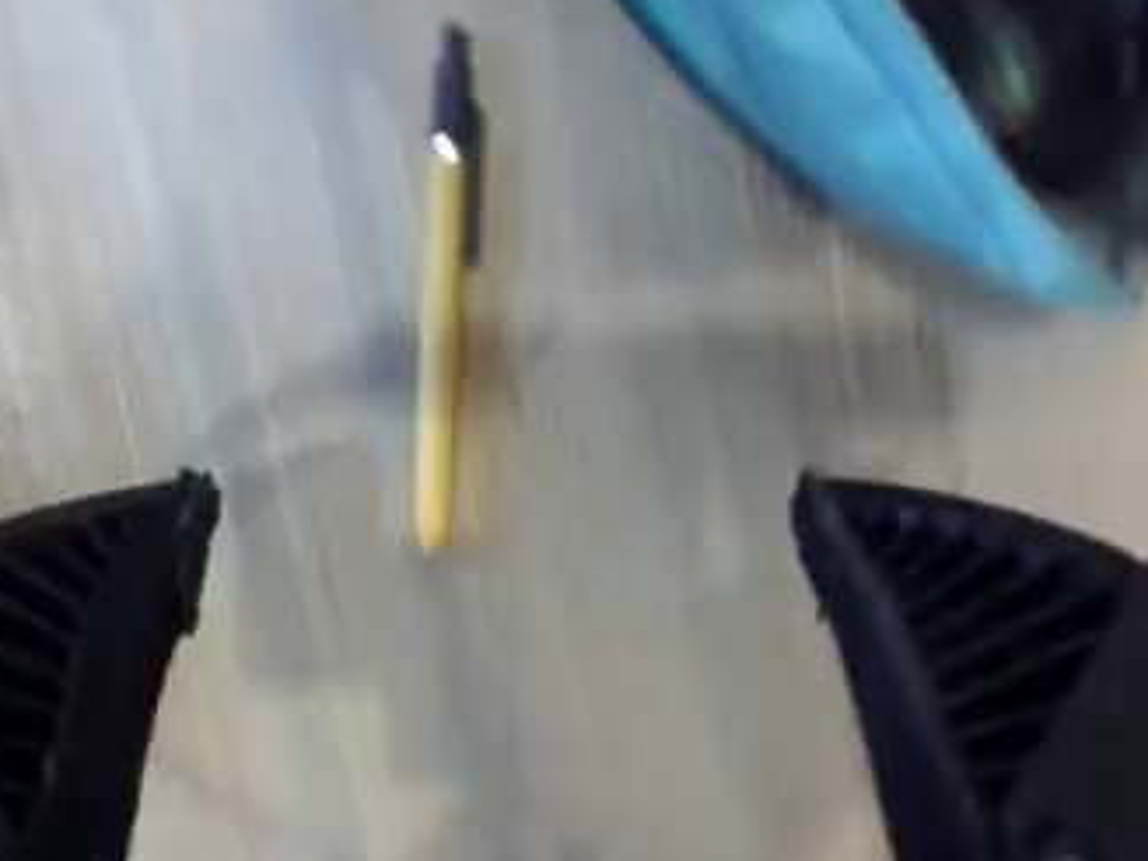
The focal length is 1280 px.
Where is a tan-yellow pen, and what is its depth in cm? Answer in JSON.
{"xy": [453, 148], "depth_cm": 34.9}
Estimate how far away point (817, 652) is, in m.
0.37
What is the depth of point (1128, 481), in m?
0.36
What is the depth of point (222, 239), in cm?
36.3
